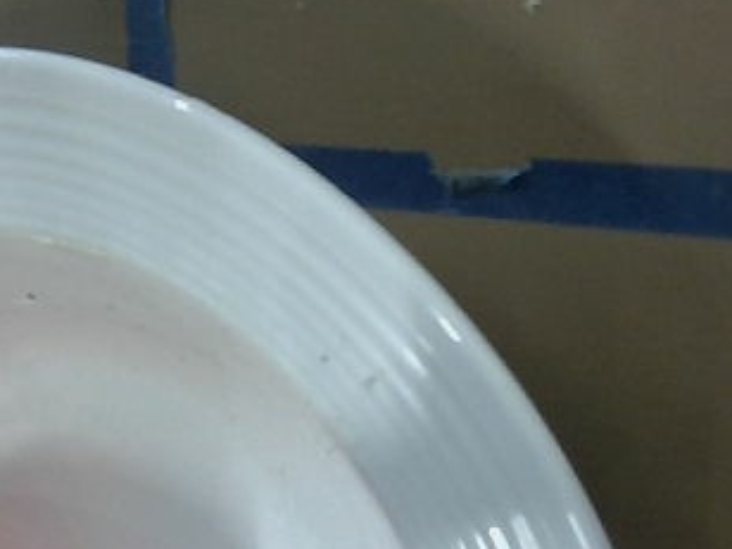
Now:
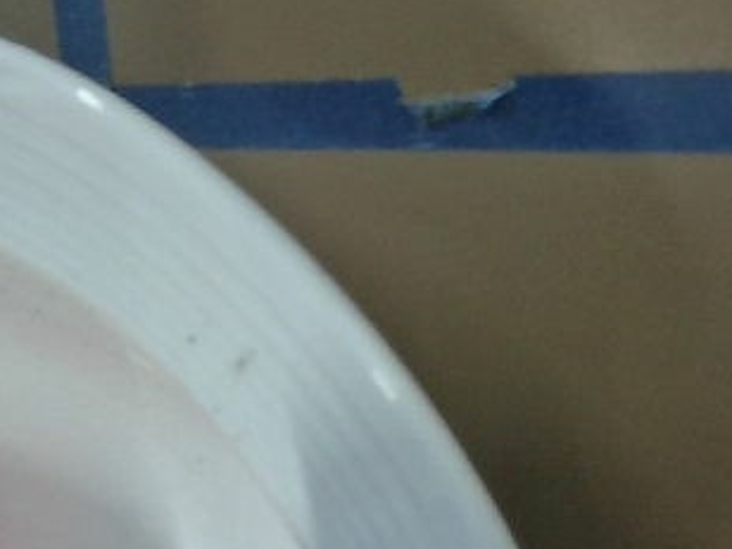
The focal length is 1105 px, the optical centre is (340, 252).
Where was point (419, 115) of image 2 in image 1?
[447, 184]
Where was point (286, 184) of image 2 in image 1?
hidden
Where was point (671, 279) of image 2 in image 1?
[653, 338]
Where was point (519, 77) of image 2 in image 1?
[535, 160]
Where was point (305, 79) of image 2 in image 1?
[350, 147]
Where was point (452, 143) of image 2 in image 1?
[474, 211]
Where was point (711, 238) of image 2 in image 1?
[689, 306]
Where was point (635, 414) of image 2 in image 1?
[616, 451]
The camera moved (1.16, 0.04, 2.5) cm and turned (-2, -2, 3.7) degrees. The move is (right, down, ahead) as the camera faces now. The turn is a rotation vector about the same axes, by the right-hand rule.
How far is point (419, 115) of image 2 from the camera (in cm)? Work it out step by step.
Same point in image 1: (447, 184)
Lens distortion: small
Without the rotation = (447, 184) rotated by (2, 2, -3.7) degrees = (481, 137)
Shift in x = 481 - 419 = 62 px
Pixels from centre = 481 - 340 = 141 px
Depth = (focal length · move right - pixels from centre · move ahead) / shift = (1105 · 1.16 - 141 · 2.5) / 62 = (1281.8 - 352.5) / 62 = 929.3 / 62 = 15.0 cm
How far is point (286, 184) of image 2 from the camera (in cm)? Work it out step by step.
Same point in image 1: hidden, so can't triangulate
Depth by eye ≈ 16.0 cm
